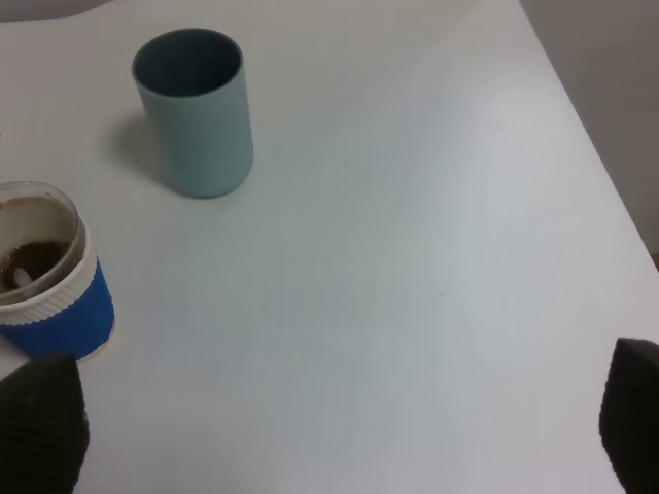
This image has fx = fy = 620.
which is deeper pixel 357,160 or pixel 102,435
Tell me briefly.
pixel 357,160

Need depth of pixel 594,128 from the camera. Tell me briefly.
Somewhere near 85.0 cm.

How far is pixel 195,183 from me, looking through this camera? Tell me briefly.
43.7 cm from the camera.

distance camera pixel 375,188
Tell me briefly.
It's roughly 45.9 cm from the lens.

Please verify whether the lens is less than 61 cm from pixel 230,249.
yes

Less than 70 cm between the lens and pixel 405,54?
yes

